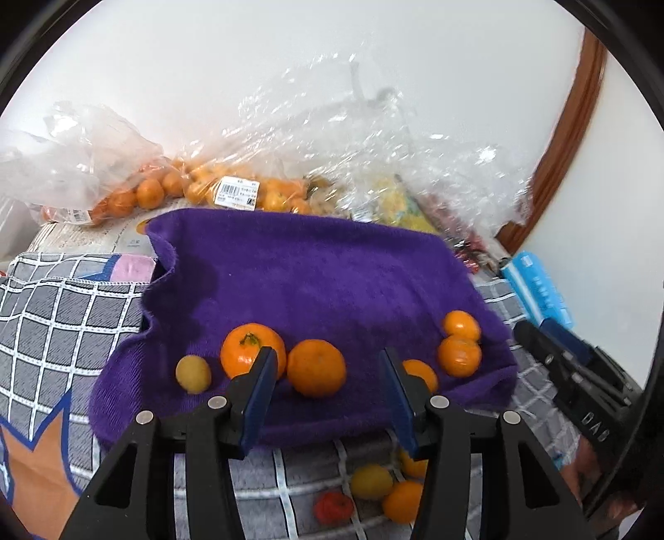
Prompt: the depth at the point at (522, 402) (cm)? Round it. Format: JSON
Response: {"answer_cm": 21}

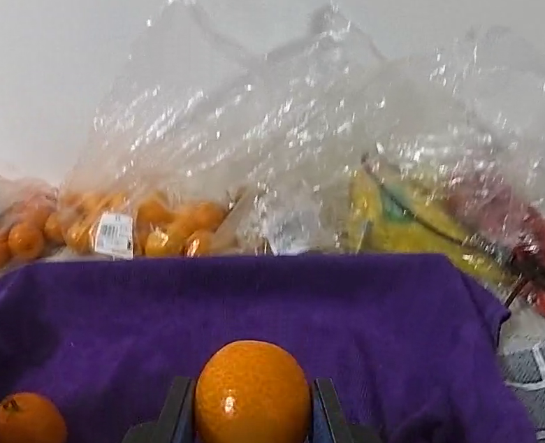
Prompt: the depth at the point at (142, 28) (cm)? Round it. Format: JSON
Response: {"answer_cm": 37}

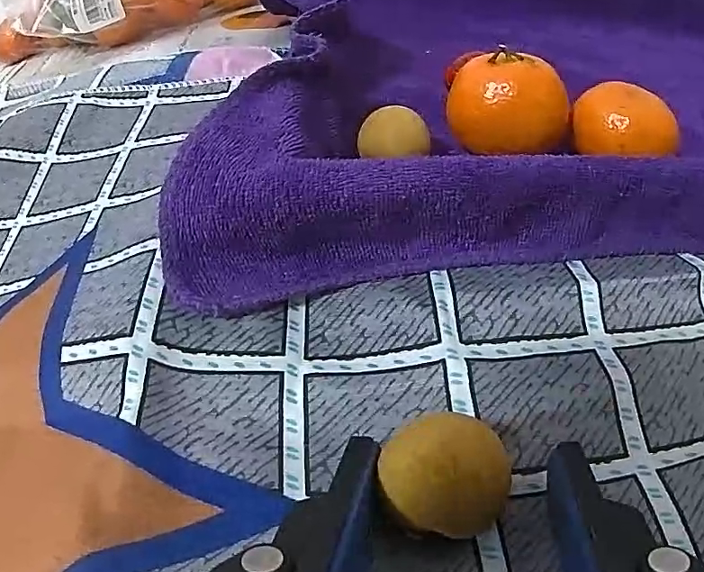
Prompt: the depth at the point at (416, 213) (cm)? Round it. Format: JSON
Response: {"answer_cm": 15}

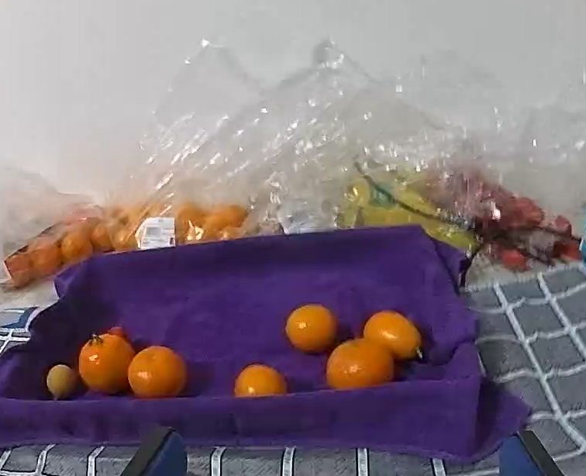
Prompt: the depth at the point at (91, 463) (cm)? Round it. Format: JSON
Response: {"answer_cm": 26}

